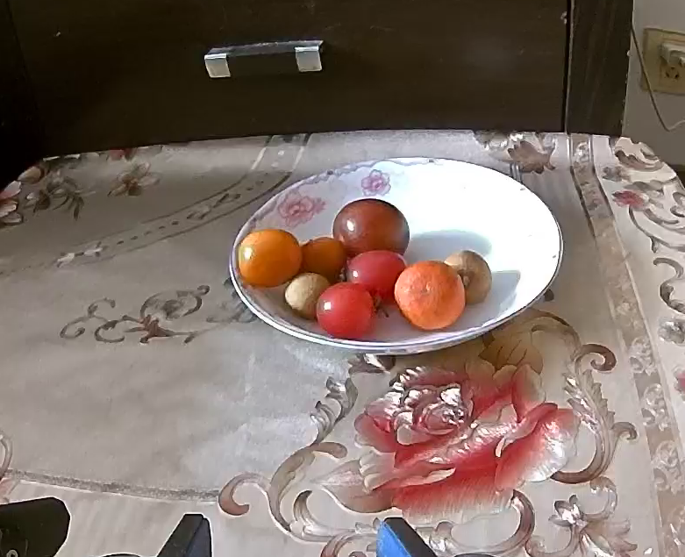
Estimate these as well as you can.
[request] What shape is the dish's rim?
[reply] Round
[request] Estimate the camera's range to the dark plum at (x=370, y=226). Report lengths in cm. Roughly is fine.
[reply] 36 cm
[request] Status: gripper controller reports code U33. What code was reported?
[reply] The gripper controller reported code U33.
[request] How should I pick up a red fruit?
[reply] Grip it gently around its sides so that its skin isn't crushed.
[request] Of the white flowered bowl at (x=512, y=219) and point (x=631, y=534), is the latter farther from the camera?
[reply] no
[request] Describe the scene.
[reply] A white dish with a floral design holds several small round fruits in red, orange, brown and tan. It sits on a shiny floral cloth in front of a dark piece of furniture with a metal handle. A wall socket is visible at the upper right.
